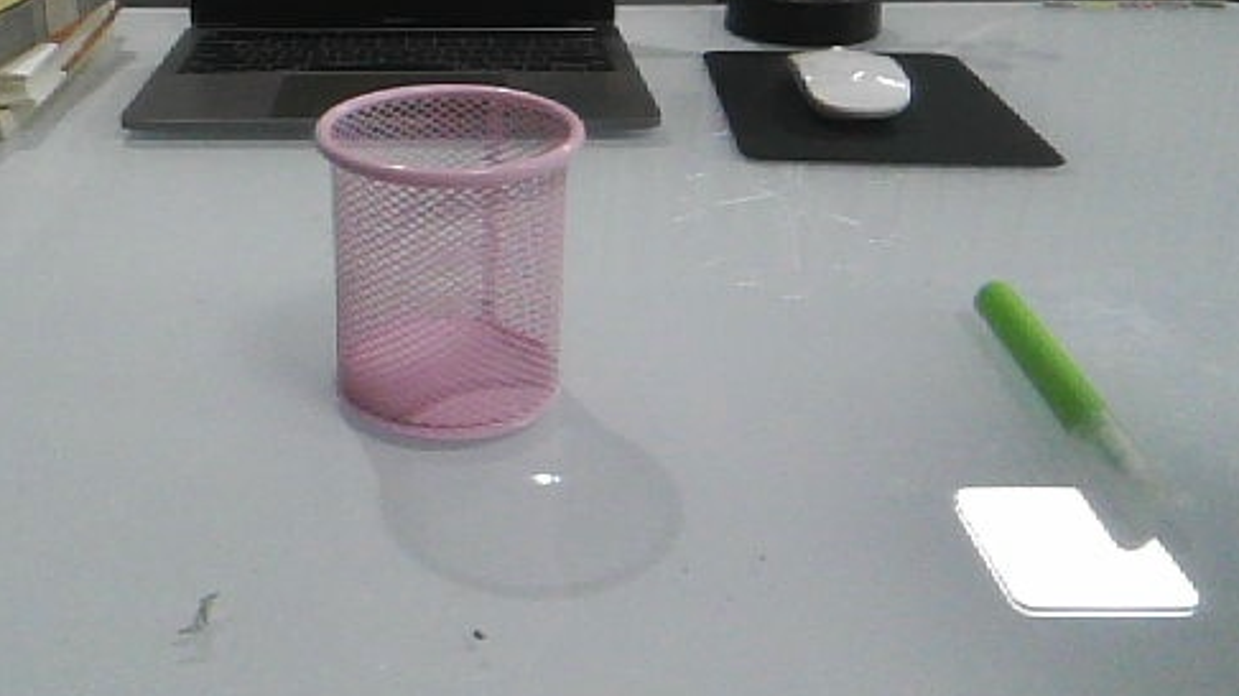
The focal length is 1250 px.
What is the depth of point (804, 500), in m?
0.395
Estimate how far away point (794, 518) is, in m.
0.387
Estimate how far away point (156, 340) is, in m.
0.494
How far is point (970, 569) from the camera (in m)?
0.363
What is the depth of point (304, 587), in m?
0.358
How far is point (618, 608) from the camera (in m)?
0.351
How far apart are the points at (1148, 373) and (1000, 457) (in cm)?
9.4
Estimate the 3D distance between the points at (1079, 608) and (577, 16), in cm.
59.8
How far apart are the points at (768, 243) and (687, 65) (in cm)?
28.5
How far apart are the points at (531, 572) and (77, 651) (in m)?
0.128
